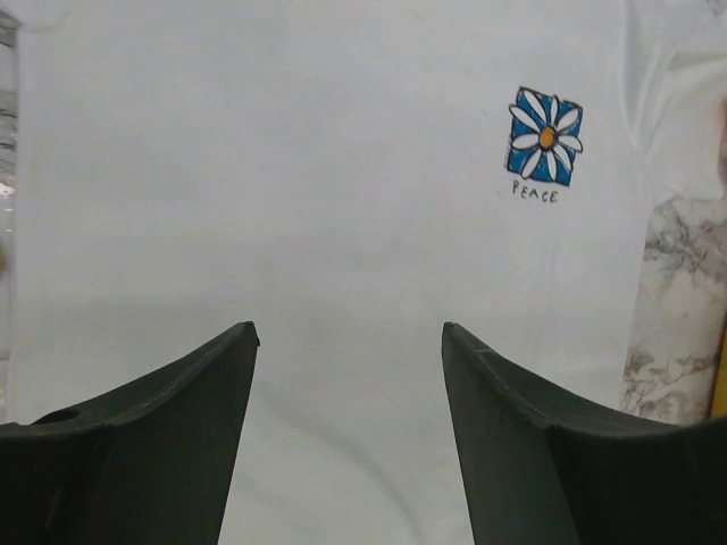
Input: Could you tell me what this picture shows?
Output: Two dark gripper fingers hover over a white garment, probably a T-shirt, with a small daisy design and the word PEACE, laid out on a marble-patterned surface.
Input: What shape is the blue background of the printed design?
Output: It is roughly a rectangle, a bit taller than it is wide.
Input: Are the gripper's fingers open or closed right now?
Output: They are open, with a wide gap between them.
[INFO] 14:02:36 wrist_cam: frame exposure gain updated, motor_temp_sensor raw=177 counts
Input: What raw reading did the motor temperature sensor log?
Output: The log gives a raw reading of 177 counts.
Input: Tell me the distance between the camera and the emblem at (544, 136).
Output: roughly 36.6 centimetres
